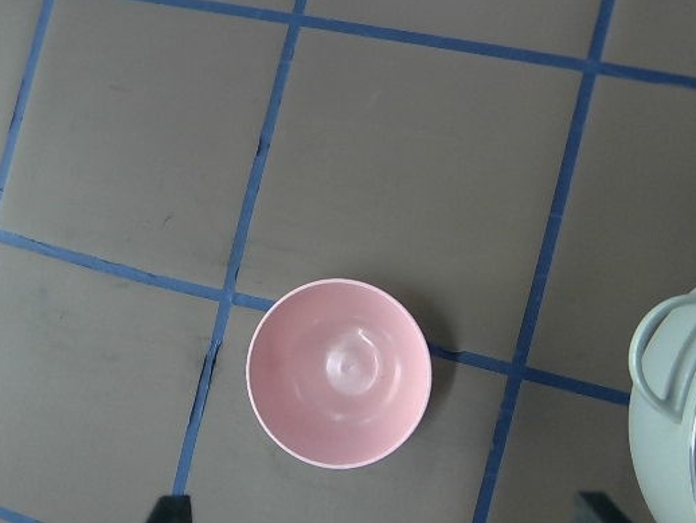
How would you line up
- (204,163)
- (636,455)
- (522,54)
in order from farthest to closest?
(204,163) > (522,54) > (636,455)

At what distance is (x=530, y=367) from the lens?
47.1cm

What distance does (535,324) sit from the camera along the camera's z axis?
47.3cm

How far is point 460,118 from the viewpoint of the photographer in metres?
0.497

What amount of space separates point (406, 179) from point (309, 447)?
0.221 meters

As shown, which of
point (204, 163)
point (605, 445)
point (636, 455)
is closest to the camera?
point (636, 455)

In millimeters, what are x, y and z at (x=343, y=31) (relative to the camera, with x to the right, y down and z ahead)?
(-4, -190, 521)

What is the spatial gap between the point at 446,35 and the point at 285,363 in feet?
0.954

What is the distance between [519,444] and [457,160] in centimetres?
22.3

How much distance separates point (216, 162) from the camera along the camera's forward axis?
1.744 ft

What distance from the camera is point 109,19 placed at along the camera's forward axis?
1.842 feet

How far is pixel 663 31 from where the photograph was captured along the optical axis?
1.559 ft

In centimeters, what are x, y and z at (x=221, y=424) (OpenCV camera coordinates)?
(-10.6, 13.6, 51.2)

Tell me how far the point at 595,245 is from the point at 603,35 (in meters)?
0.160

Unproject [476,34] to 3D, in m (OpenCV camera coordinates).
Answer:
(0.101, -0.179, 0.500)

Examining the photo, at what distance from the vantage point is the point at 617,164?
0.473 m

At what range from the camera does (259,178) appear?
1.717 feet

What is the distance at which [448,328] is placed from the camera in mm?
485

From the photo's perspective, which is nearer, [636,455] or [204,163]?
[636,455]

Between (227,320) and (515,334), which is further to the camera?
(227,320)

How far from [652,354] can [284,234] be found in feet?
0.934

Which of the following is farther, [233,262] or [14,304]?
[14,304]

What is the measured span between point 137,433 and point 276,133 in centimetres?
28.1
